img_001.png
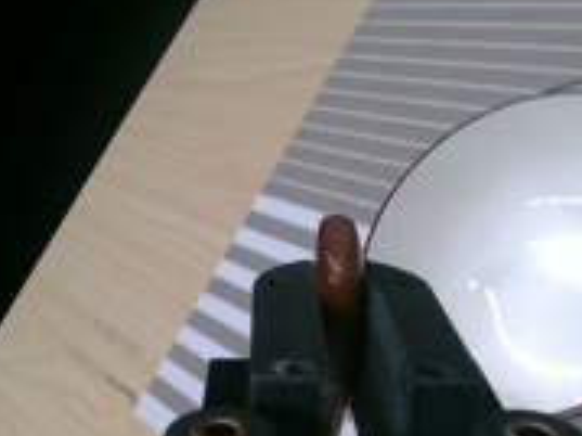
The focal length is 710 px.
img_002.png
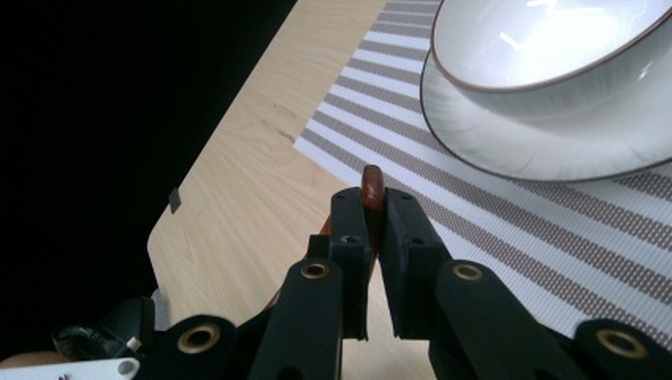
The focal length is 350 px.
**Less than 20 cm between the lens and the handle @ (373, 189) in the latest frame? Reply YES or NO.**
YES

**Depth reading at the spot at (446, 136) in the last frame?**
About 22.4 cm

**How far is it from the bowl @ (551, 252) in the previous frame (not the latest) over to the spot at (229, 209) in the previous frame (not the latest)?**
About 22.5 cm

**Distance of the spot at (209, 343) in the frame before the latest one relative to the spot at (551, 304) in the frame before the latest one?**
About 20.2 cm

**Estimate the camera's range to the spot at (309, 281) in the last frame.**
About 6.7 cm

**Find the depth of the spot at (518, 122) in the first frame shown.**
About 25.3 cm

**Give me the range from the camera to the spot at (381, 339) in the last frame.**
About 23.3 cm

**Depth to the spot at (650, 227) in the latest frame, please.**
About 16.6 cm

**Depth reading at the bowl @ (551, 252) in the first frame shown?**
About 26.0 cm

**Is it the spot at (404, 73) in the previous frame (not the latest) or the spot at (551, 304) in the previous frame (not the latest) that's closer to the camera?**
The spot at (551, 304) in the previous frame (not the latest)

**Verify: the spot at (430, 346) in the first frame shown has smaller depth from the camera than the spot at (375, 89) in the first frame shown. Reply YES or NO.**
YES

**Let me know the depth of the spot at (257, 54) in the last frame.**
About 59.8 cm

